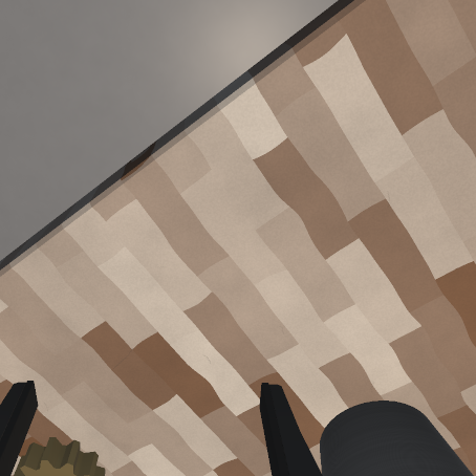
If I'm the end effector, what's the offset to the gear located at 60,471 from my fingertips?
A. right by 5.3 centimeters, down by 12.1 centimeters, forward by 7.6 centimeters
B. left by 5.3 centimeters, down by 12.1 centimeters, forward by 7.6 centimeters
C. right by 5.3 centimeters, up by 12.1 centimeters, forward by 7.6 centimeters
D. left by 5.3 centimeters, up by 12.1 centimeters, forward by 7.6 centimeters
Answer:
B. left by 5.3 centimeters, down by 12.1 centimeters, forward by 7.6 centimeters
Does the extended centerline of the gripper come within 2.1 centimeters of pixel 241,243?
A. No
B. Yes
Answer:
A. No
What about pixel 327,207, within 20 centimeters of the jaw tips?
A. No
B. Yes
Answer:
B. Yes
Along the approach direction, how far must the gripper still advance to reach pixel 241,243?
A. 4.3 centimeters
B. 8.8 centimeters
Answer:
B. 8.8 centimeters
